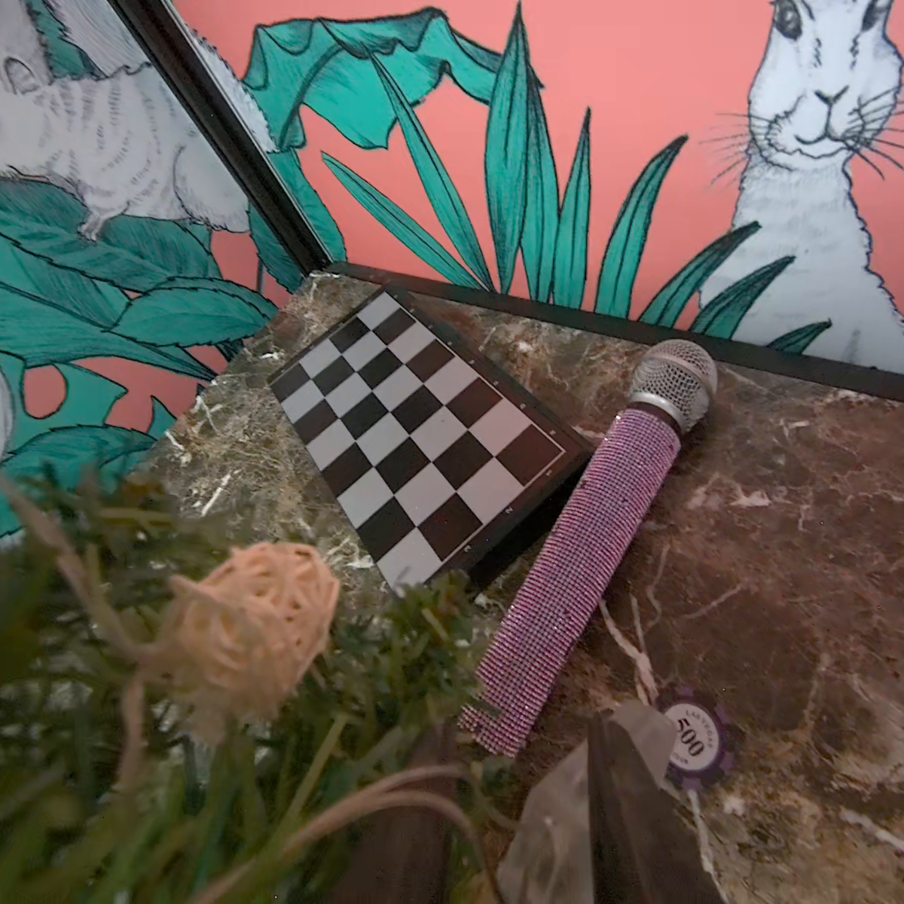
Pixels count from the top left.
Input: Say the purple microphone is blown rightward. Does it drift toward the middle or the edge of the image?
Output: The edge.
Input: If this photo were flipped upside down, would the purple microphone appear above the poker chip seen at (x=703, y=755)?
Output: No.
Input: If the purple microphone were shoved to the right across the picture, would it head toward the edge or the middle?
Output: The edge.
